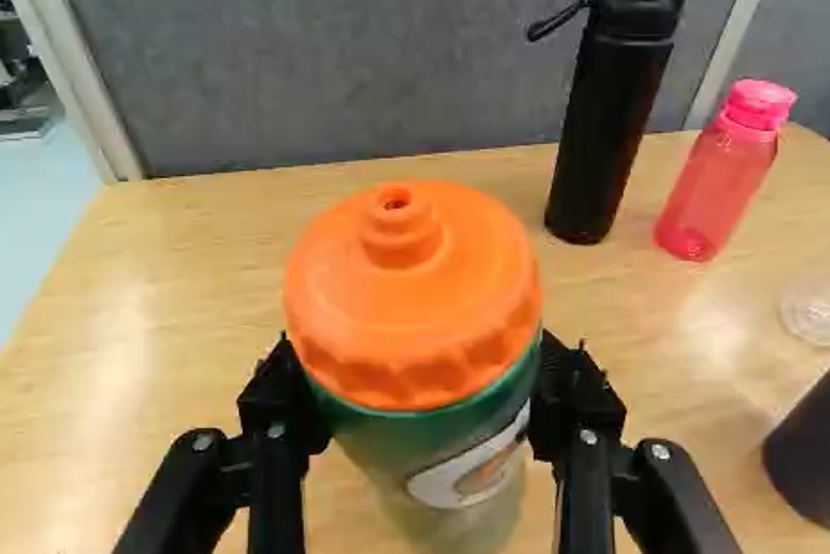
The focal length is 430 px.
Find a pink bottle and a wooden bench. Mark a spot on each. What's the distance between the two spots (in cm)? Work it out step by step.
Pink bottle: at (719, 173), depth ≈ 39.4 cm
Wooden bench: at (128, 394), depth ≈ 31.9 cm
Difference across the image ≈ 52.5 cm
Depth difference = 39.4 - 31.9 = 7.5 cm
Distance = √(difference across the image² + depth difference²) = √(52.5² + 7.5²) = 53.0 cm
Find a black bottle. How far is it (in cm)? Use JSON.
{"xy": [615, 107], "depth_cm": 37.2}
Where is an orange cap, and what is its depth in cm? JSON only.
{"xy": [410, 297], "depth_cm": 9.2}
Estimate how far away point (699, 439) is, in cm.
30.8
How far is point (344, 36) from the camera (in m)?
0.518
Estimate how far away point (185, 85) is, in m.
0.509
